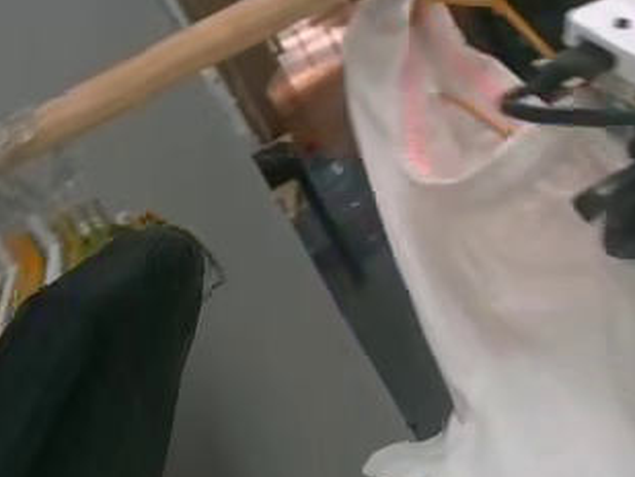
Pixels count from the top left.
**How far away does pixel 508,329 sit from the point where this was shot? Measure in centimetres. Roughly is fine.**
46 cm

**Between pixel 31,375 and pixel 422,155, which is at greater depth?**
pixel 422,155

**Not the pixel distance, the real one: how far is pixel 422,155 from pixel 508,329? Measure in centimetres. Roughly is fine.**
11 cm

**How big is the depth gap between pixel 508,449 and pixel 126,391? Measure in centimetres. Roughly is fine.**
36 cm

